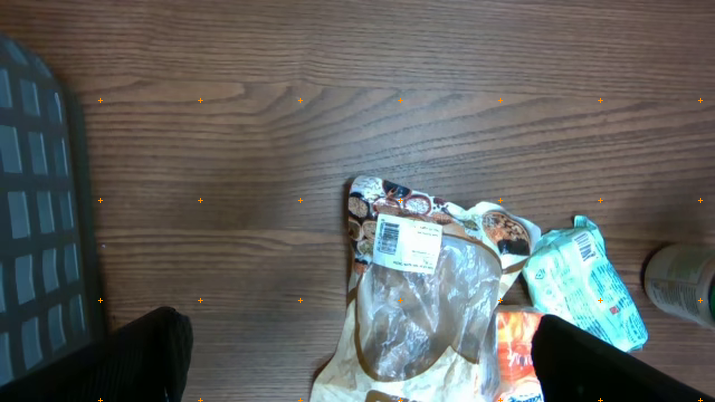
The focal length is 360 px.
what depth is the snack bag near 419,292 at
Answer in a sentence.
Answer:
It's roughly 10.9 inches from the lens.
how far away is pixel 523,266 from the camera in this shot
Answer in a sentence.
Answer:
I'd say 11.3 inches.
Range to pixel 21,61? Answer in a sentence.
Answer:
I'd say 8.6 inches.
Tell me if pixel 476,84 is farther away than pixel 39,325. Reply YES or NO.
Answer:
YES.
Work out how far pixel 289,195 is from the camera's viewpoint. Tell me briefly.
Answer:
Close to 12.1 inches.
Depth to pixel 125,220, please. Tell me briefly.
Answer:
Approximately 11.6 inches.
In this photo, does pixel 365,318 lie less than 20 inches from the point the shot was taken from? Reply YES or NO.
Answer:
YES.
